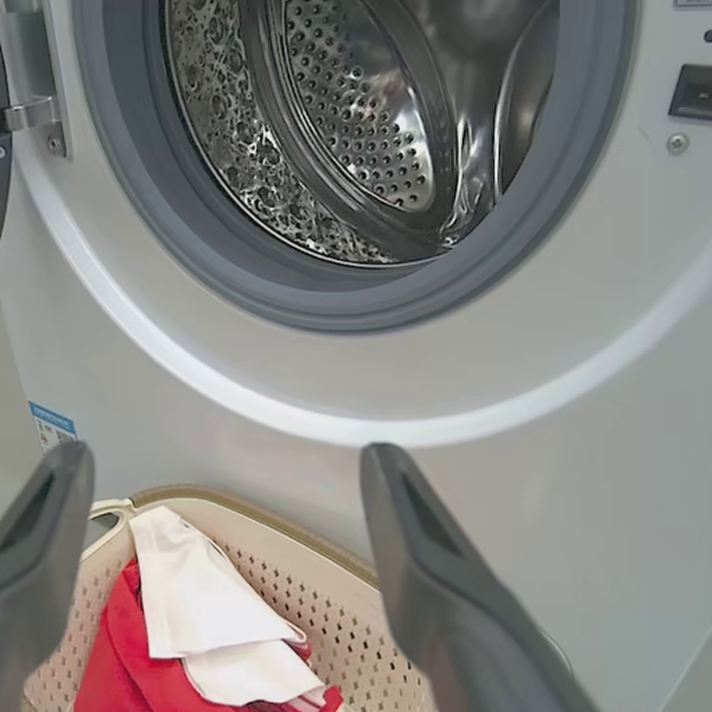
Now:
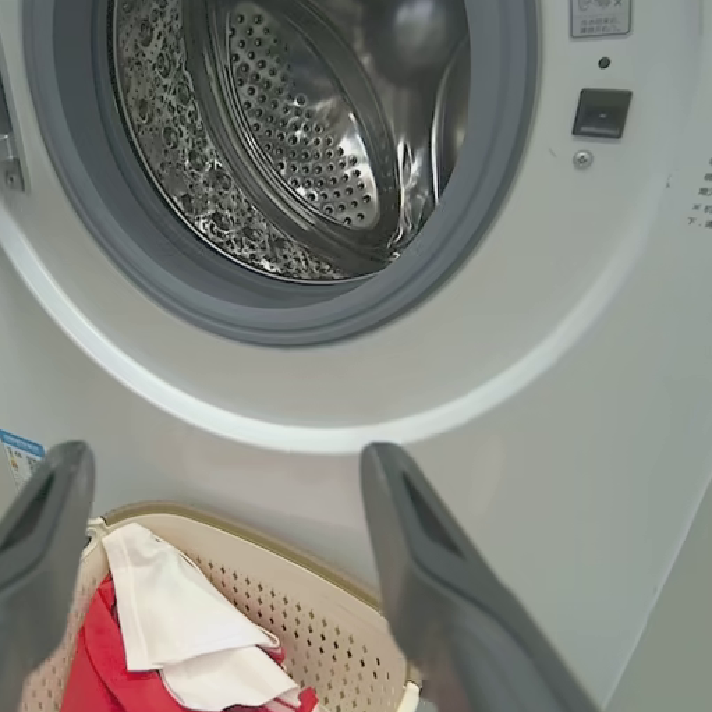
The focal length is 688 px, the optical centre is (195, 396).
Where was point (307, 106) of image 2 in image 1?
[363, 79]
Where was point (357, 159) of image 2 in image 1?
[413, 137]
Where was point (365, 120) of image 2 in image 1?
[425, 95]
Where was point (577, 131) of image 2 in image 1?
[673, 112]
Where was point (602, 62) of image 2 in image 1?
[708, 35]
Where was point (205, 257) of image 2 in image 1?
[250, 233]
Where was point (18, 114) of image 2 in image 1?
[63, 76]
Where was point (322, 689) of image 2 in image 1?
[348, 688]
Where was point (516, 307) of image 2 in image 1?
[587, 302]
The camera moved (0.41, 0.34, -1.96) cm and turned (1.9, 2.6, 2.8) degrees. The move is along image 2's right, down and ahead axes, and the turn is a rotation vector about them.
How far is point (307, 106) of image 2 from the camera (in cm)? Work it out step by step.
Match in image 1: (363, 79)
Lens distortion: small
Corrected for the turn = (363, 79) rotated by (-1.9, -2.6, -2.8) degrees = (313, 102)
Shift in x = 313 - 307 = 6 px, too small to triangulate
Depth ~ 71.0 cm
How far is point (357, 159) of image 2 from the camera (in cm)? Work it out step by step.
Match in image 1: (413, 137)
Lens distortion: small
Corrected for the turn = (413, 137) rotated by (-1.9, -2.6, -2.8) degrees = (365, 157)
Shift in x = 365 - 357 = 8 px, too small to triangulate
Depth ~ 71.8 cm
